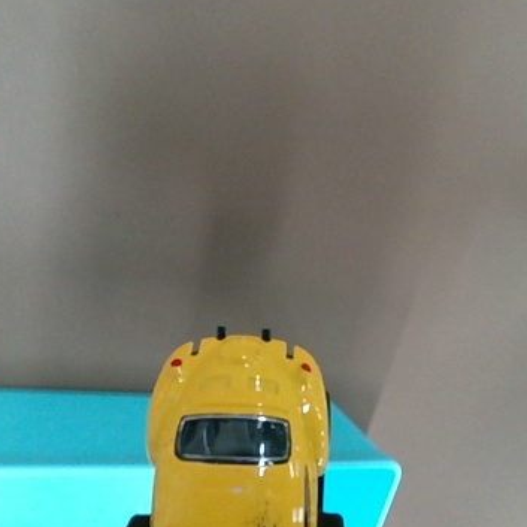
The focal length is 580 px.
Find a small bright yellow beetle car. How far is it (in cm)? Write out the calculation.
Position in the image: (238, 432)
Edges: (154, 502), (319, 504)
Size in the image = sqrt((319 - 154)**2 + (504 - 502)**2) = 165 px
Actual size ~ 3.8 cm
Distance from the camera = focal length * actual size / size in the image = 580 * 3.8 / 165 = 13.4 cm
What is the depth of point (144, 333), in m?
0.418
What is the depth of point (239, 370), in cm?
14.5
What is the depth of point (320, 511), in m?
0.158
